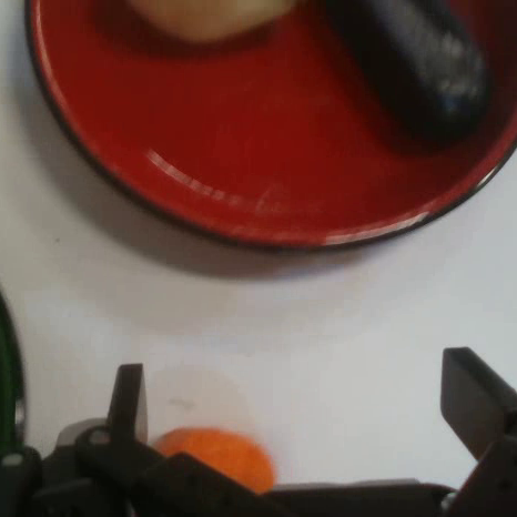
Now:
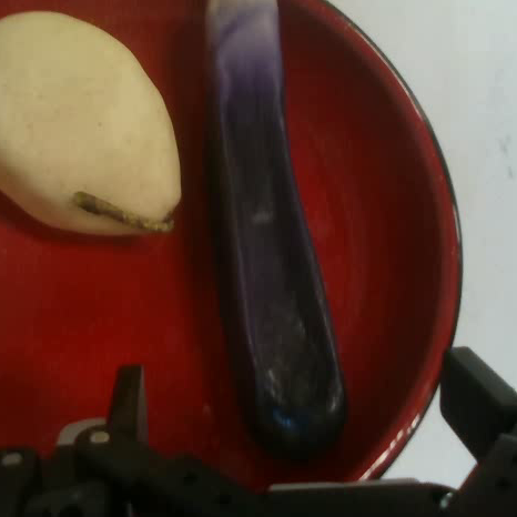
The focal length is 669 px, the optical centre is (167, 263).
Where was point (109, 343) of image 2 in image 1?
[274, 114]
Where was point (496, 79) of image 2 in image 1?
out of view
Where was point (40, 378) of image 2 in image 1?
[234, 153]
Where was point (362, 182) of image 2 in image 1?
out of view
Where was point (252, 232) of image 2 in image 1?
out of view
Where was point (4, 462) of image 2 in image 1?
on the gripper
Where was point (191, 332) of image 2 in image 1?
[334, 87]
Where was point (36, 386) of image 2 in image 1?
[233, 159]
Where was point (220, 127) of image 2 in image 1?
out of view
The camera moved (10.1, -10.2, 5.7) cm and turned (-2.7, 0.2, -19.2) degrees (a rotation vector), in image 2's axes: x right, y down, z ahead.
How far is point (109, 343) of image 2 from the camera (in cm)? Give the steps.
Match in image 1: (274, 114)
Lens distortion: small
Corrected for the turn = (274, 114) rotated by (2.7, -0.2, 19.2) degrees = (321, 125)
Disparity in y = 125 - 343 = -218 px
Pixels from centre = 125 - 263 = -138 px
Depth = (focal length * move down - pixels from centre * move ahead) / disparity = (669 * (-10.2) - (-138) * 5.7) / (-218) = (-6823.8 - (-786.6)) / (-218) = -6037.2 / (-218) = 27.7 cm
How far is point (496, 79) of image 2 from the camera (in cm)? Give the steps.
Match in image 1: out of view, so can't triangulate
Depth ≈ 32.5 cm
